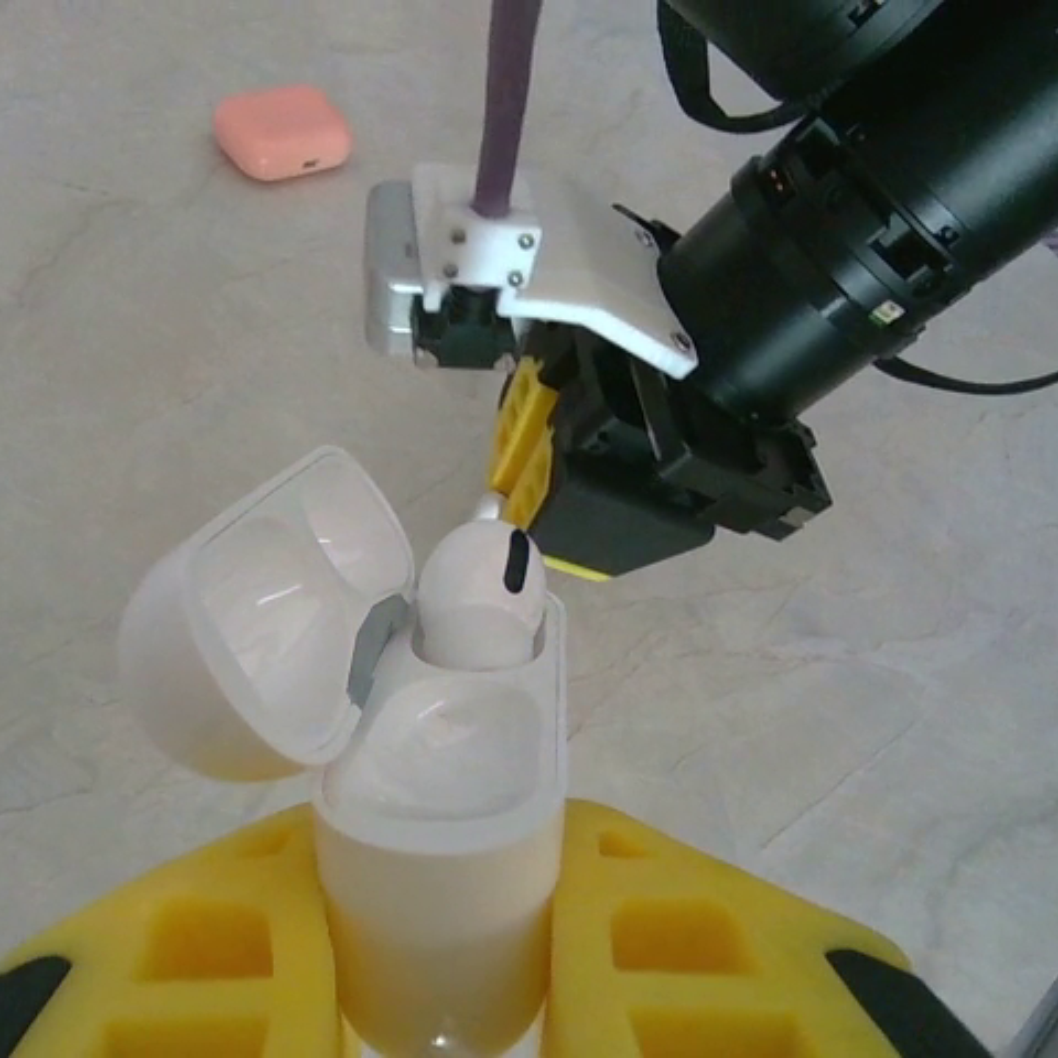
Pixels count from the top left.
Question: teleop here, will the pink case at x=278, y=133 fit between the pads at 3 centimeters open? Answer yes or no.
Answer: no

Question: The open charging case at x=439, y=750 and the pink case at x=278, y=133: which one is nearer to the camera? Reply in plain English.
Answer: The open charging case is nearer the lens.

